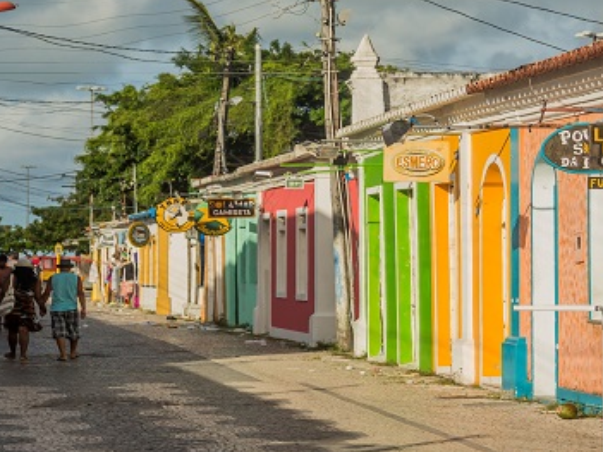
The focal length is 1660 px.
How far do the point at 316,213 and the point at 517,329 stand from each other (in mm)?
12448

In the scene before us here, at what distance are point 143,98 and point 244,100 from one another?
1391cm

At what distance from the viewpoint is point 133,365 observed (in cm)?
2413

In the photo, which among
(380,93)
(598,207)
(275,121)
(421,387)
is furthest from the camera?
(275,121)

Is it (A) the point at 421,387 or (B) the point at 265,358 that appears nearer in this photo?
(A) the point at 421,387

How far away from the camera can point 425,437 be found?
1435 centimetres

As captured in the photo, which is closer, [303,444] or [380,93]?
[303,444]

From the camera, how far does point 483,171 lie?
20.3 metres

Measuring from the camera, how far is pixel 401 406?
17.5m

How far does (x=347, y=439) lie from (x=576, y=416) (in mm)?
3063

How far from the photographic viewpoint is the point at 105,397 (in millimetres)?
18167

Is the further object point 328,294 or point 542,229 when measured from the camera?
point 328,294

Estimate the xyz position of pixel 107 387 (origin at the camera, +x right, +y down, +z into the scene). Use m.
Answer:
(-2.28, 1.90, 19.69)

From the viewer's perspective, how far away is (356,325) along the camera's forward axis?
27447 mm

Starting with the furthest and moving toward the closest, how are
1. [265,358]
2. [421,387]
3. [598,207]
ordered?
1. [265,358]
2. [421,387]
3. [598,207]

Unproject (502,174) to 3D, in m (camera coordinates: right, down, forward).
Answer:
(2.39, -0.61, 19.73)

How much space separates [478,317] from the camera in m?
20.6

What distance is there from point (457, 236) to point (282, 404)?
4.95 m

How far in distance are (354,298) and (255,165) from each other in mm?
8236

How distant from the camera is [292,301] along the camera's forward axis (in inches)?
1302

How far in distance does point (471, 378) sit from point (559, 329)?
9.72 ft

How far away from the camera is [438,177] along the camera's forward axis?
2129cm

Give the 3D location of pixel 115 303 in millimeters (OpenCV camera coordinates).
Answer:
(-7609, 3173, 68821)
